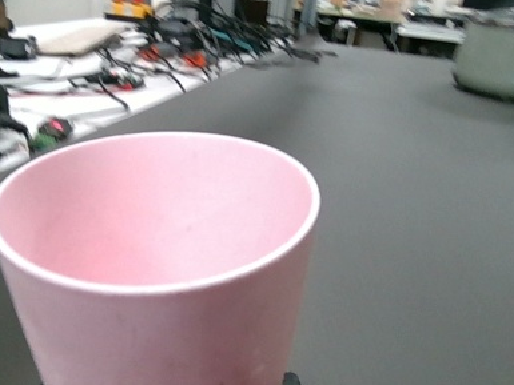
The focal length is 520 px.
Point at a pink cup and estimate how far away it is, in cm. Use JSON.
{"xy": [152, 249], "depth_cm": 14.7}
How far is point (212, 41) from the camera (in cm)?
122.9
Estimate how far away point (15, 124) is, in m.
0.587
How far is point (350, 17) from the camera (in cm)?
288.2
